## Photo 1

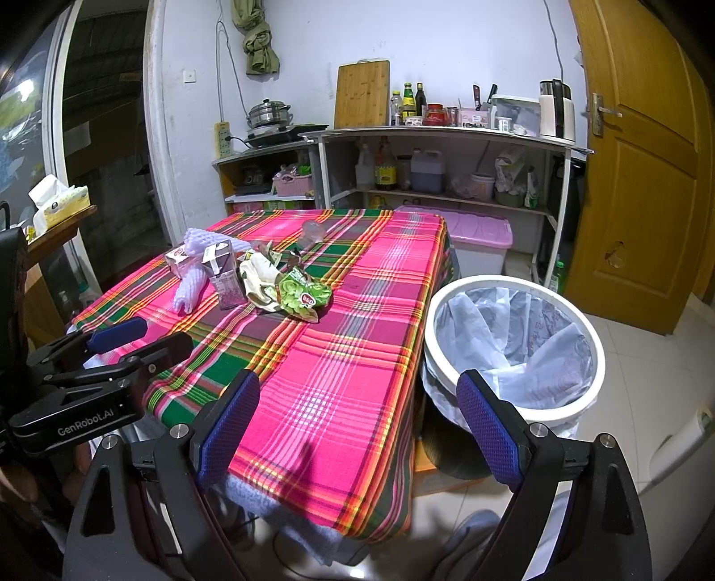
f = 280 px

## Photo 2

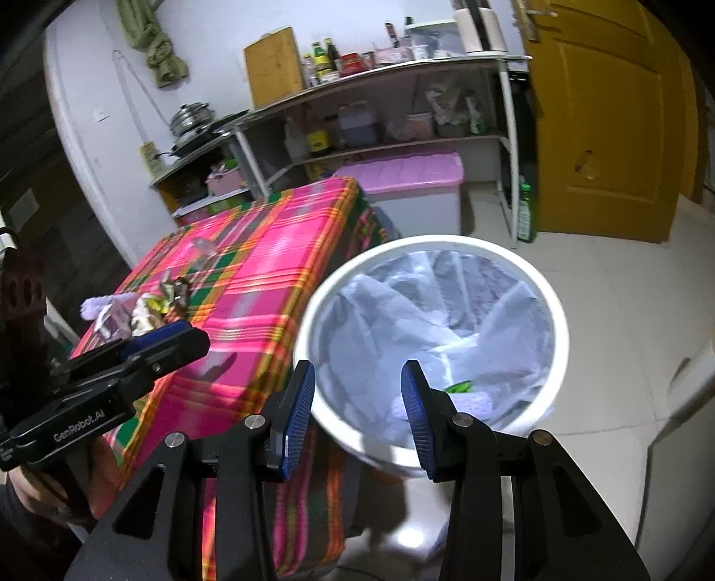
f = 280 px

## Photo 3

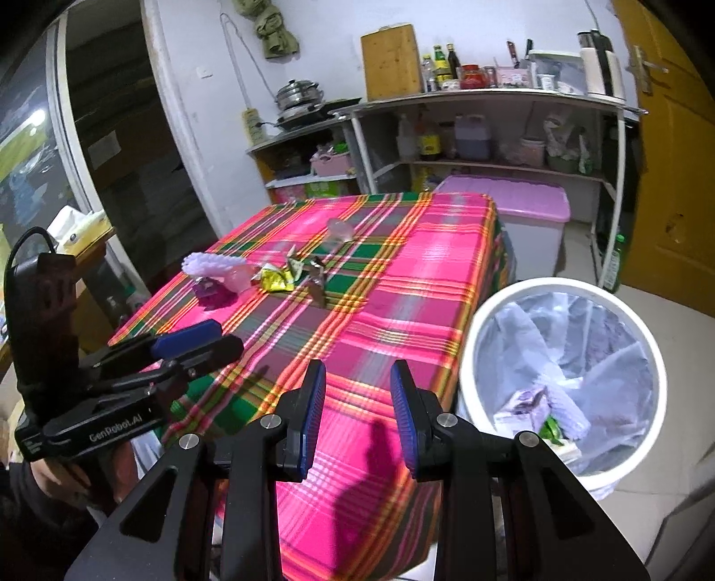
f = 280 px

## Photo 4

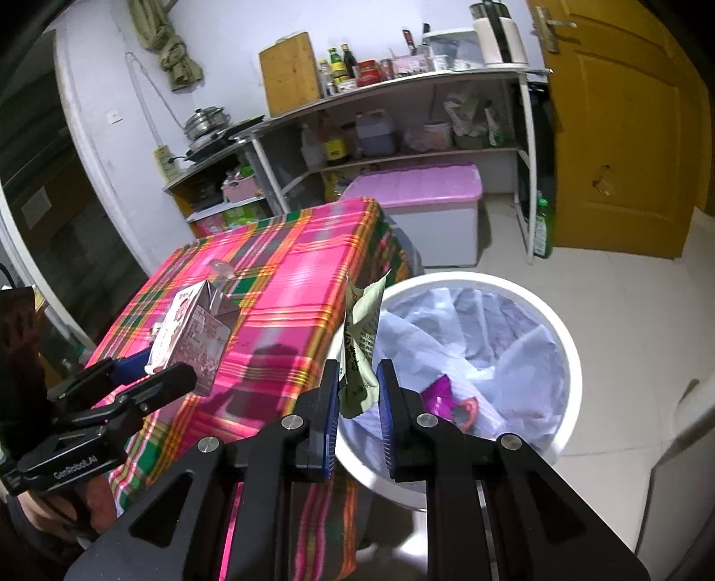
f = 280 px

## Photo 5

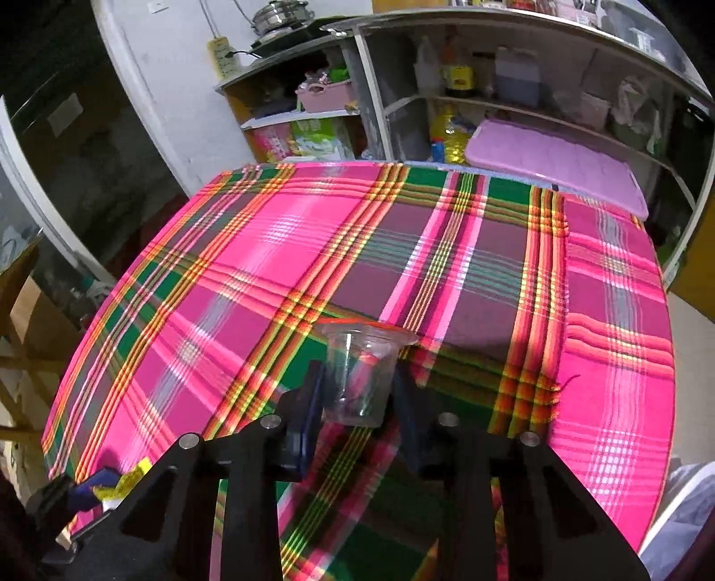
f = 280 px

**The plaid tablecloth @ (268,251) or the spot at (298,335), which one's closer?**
spot at (298,335)

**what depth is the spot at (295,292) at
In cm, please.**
18.8

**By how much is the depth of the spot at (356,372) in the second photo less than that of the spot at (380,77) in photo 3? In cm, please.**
75.1

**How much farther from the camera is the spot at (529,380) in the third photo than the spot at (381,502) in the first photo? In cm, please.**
16.8

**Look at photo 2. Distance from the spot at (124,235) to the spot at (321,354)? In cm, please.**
153.8

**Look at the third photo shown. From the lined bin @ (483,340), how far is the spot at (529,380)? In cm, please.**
14.7

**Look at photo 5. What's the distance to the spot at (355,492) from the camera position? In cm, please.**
10.6

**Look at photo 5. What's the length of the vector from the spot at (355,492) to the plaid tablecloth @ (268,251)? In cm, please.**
19.2

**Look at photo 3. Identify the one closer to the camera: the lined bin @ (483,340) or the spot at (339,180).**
lined bin @ (483,340)

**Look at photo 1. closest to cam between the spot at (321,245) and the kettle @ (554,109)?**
spot at (321,245)

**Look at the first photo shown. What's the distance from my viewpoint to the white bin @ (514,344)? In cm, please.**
40.1

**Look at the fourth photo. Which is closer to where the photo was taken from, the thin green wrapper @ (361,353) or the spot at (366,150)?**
thin green wrapper @ (361,353)

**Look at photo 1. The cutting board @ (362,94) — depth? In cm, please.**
118.4

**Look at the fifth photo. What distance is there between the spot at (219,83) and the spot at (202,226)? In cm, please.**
109.3

